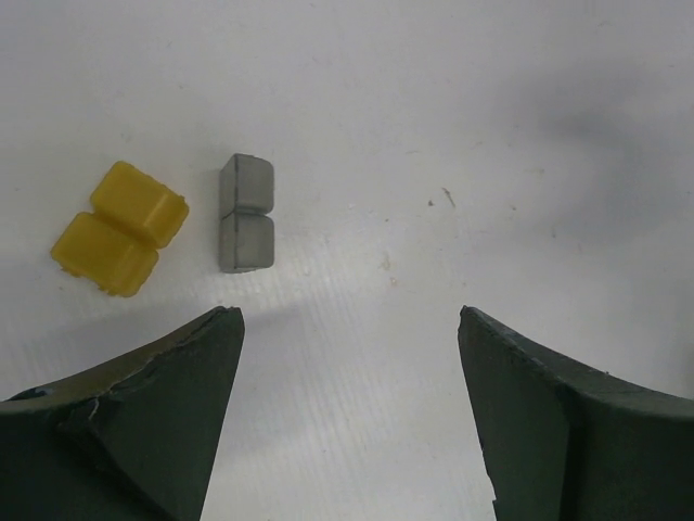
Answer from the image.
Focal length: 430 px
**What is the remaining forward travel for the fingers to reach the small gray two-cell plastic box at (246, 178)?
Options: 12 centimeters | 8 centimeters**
8 centimeters

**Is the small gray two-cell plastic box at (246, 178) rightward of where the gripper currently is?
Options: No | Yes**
No

